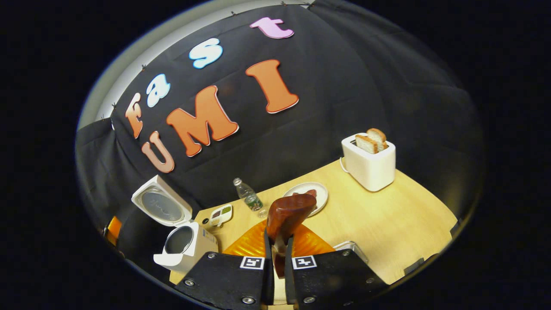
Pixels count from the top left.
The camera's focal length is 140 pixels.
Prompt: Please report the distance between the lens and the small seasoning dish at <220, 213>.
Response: The small seasoning dish at <220, 213> lies at roughly 0.65 m from the camera.

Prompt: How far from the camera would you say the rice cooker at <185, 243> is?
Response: From where the picture was taken, the rice cooker at <185, 243> is about 0.31 m away.

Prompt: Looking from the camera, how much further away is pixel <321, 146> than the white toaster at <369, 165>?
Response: The additional distance from the camera to pixel <321, 146>, beyond the white toaster at <369, 165>, is 0.34 m.

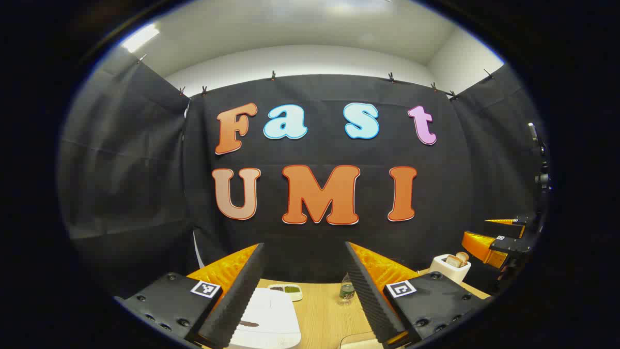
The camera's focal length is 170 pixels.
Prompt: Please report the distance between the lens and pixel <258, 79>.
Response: Pixel <258, 79> lies at roughly 0.94 m from the camera.

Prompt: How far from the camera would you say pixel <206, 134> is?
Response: From where the picture was taken, pixel <206, 134> is about 0.91 m away.

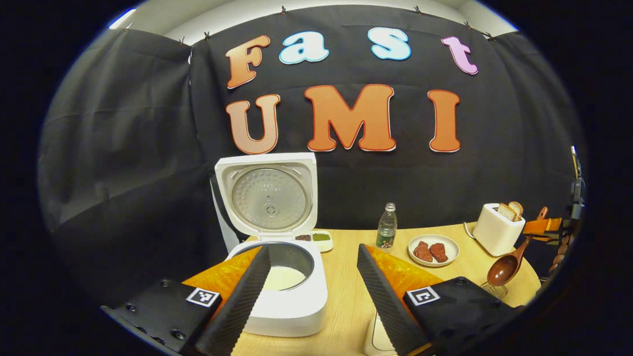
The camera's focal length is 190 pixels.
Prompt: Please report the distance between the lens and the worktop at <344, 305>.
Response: The worktop at <344, 305> lies at roughly 0.35 m from the camera.

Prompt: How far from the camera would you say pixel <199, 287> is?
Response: From where the picture was taken, pixel <199, 287> is about 0.07 m away.

